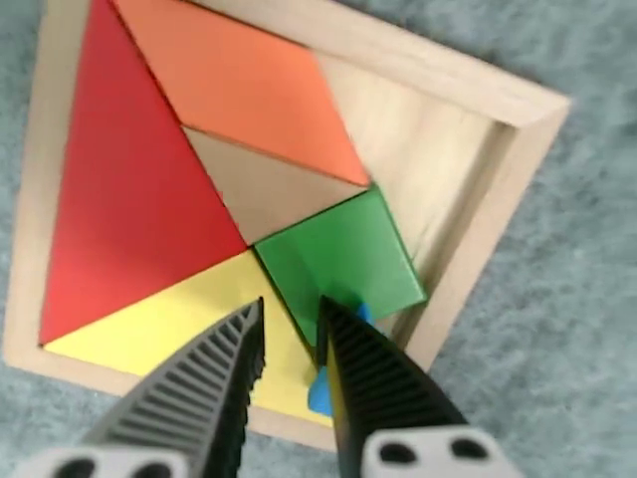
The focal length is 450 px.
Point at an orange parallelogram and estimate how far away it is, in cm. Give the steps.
Position in the image: (240, 81)
Opposite edges: (224, 138), (263, 32)
Size in pixels = √((263 - 224)² + (138 - 32)²) = 113 px
Actual size ≈ 2.2 cm
Depth = focal length · actual size / size in pixels = 450 · 2.2 / 113 = 8.8 cm
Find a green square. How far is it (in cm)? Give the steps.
Position in the image: (343, 259)
Opposite edges: (283, 299), (401, 242)
Size in pixels = √((401 - 283)² + (299 - 242)²) = 131 px
Actual size ≈ 3.2 cm
Depth = focal length · actual size / size in pixels = 450 · 3.2 / 131 = 11.0 cm
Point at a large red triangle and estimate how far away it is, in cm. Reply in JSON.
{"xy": [120, 199], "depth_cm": 10.1}
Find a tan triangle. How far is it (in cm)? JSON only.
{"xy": [260, 190], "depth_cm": 10.1}
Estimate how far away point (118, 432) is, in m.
0.077
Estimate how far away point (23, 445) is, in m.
0.146
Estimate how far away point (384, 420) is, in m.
0.080
